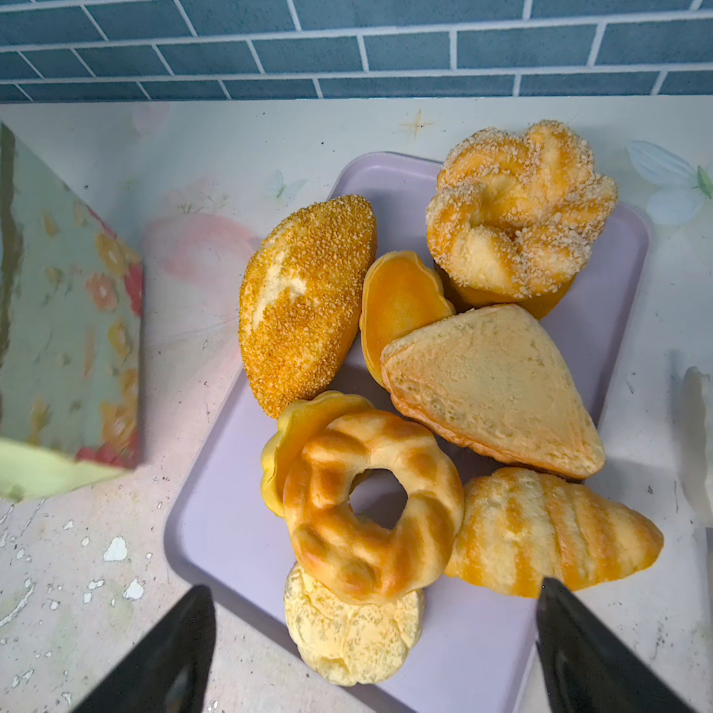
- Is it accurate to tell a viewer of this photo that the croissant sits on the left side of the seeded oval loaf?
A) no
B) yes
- A
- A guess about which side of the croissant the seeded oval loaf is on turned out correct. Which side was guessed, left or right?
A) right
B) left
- B
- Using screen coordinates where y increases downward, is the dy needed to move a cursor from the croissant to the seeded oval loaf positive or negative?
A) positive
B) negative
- B
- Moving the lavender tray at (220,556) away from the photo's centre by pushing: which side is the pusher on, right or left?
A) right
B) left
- A
